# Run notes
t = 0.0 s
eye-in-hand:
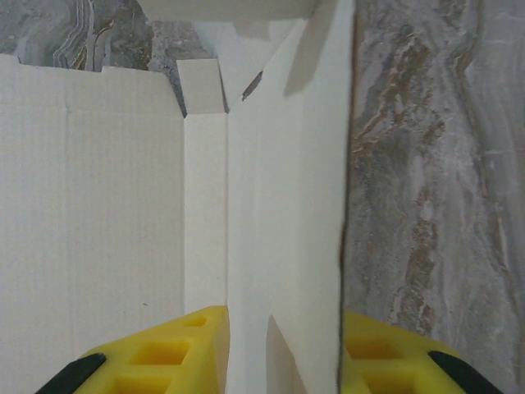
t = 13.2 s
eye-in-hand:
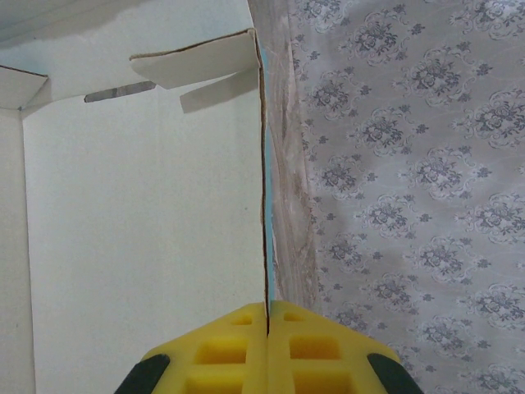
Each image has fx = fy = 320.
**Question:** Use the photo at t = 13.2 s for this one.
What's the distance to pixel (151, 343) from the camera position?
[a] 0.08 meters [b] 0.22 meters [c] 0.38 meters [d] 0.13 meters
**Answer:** d

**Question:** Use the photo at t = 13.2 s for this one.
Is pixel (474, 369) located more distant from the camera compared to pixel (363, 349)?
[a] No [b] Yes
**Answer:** b

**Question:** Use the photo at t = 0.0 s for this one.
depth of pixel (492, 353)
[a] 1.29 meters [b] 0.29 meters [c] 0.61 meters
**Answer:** b

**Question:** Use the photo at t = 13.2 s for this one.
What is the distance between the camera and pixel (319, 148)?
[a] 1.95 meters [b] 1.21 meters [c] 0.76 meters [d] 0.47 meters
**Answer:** d

